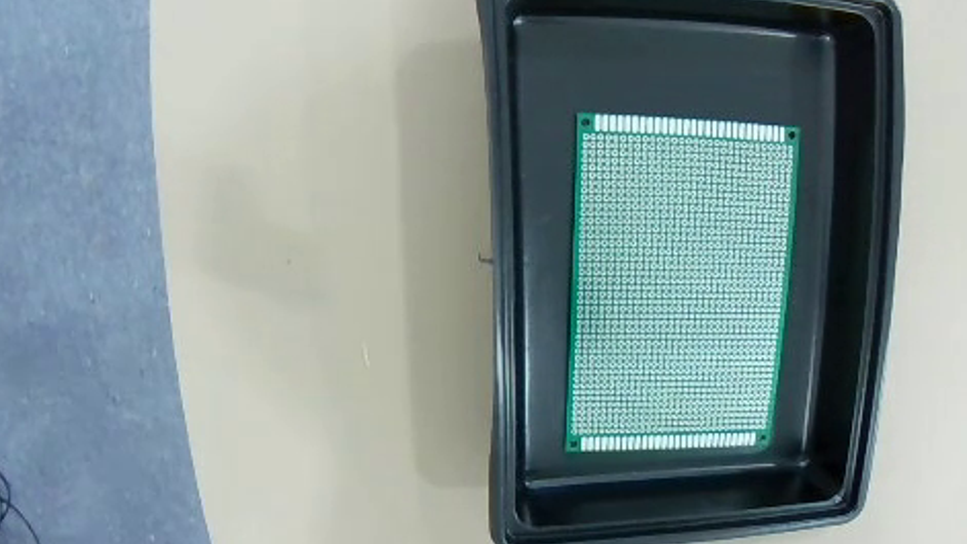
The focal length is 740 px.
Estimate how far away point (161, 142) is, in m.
0.225
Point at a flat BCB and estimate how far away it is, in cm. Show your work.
Position in the image: (684, 284)
Edges: (677, 448), (688, 119)
Apparent size = sqrt((688 - 677)**2 + (448 - 119)**2) = 329 px
True size ~ 11.9 cm
Distance = focal length * true size / apparent size = 740 * 11.9 / 329 = 26.8 cm
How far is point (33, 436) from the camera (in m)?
1.140
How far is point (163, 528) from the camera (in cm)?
121.2
